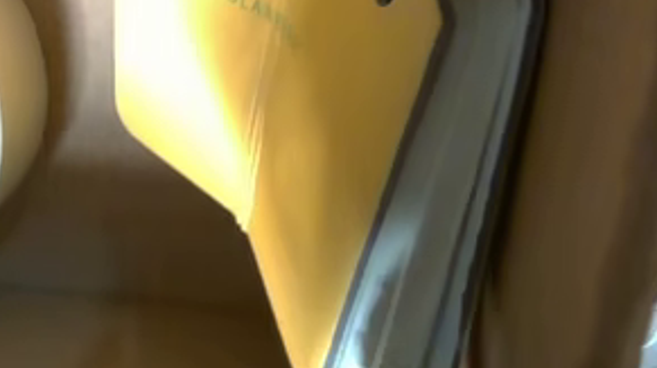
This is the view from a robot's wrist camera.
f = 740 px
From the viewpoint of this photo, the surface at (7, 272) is 18.5cm away.
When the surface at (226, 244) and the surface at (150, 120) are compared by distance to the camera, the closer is the surface at (150, 120).
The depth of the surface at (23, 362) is 16.3cm.
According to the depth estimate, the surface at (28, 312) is 17.9cm from the camera.
